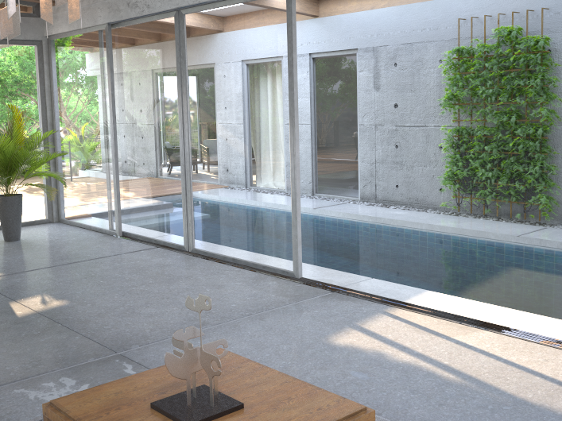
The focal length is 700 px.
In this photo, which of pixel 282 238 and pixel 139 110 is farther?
pixel 139 110

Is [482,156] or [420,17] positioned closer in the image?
[482,156]

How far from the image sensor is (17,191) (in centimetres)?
1007

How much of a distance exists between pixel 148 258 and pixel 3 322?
7.75 feet

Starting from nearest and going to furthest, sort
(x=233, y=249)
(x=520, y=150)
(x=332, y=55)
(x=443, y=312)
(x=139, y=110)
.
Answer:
(x=443, y=312), (x=233, y=249), (x=139, y=110), (x=520, y=150), (x=332, y=55)

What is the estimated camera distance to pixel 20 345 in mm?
5079

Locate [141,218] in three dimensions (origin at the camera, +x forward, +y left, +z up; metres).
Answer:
(8.83, 1.75, -0.10)

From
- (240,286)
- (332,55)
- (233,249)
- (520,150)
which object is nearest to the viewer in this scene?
(240,286)

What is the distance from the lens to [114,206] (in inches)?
360

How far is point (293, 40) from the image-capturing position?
6429 millimetres

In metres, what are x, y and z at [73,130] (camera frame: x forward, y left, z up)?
(9.77, 2.91, 1.12)

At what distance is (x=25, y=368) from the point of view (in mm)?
4619

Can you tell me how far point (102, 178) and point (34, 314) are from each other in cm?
373

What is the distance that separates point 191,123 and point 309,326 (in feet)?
10.7

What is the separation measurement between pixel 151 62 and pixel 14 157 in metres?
2.26

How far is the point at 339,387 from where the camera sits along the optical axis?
4.24 meters

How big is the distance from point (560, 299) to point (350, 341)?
219 centimetres

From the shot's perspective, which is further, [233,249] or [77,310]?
[233,249]

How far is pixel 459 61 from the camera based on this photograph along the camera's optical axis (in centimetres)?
961

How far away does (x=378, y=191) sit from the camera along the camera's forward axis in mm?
11295

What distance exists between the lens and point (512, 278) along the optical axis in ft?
22.5

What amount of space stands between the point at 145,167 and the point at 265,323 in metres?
3.80

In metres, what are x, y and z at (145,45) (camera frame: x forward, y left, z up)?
(8.28, 1.61, 1.97)
